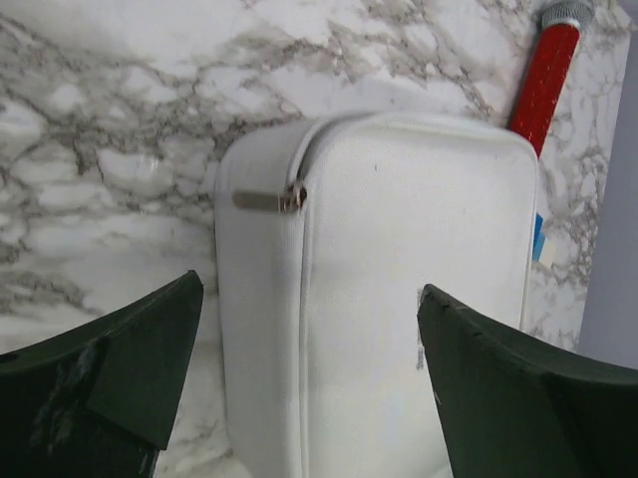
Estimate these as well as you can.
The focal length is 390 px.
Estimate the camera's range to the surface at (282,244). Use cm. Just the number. 18.7
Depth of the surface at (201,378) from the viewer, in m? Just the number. 0.262
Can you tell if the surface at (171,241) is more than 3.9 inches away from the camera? Yep.
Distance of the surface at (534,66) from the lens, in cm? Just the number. 42.8
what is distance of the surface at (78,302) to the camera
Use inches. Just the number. 8.3
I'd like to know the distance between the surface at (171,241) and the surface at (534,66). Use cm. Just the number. 42.7
